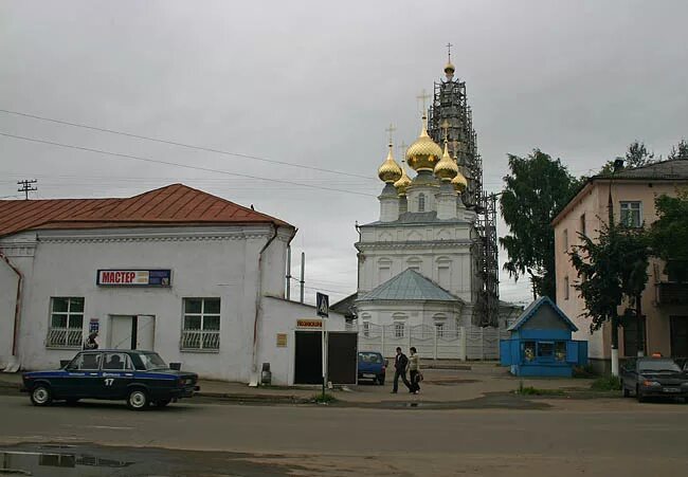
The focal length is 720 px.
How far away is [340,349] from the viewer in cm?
2380

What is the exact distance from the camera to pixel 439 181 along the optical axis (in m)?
69.8

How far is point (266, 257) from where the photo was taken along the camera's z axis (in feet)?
77.4

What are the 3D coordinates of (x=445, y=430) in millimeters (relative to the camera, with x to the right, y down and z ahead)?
(1889, 3601, 13469)

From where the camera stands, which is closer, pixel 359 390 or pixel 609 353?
pixel 359 390

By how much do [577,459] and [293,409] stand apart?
8.41m

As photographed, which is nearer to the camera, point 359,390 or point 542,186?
point 359,390

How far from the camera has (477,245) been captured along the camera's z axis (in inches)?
2741

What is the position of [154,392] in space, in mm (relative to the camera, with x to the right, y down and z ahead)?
(-4239, 3448, 16078)

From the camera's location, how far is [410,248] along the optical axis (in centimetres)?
6606

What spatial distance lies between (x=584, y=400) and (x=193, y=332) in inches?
497

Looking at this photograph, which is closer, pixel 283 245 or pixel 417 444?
pixel 417 444

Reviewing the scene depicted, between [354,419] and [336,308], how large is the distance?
59842 mm

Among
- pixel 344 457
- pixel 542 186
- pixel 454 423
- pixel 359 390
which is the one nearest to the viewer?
pixel 344 457

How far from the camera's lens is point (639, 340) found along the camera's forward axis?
28.3 metres

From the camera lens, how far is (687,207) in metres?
27.3

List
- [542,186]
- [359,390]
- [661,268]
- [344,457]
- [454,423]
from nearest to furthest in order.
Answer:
[344,457] < [454,423] < [359,390] < [661,268] < [542,186]

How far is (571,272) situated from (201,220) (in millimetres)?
23424

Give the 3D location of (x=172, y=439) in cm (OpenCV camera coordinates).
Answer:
(-281, 329, 1179)

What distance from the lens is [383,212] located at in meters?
70.5

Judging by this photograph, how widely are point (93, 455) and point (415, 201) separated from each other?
60.4m

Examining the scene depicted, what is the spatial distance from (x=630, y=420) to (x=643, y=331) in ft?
57.7

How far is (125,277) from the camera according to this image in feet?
80.4
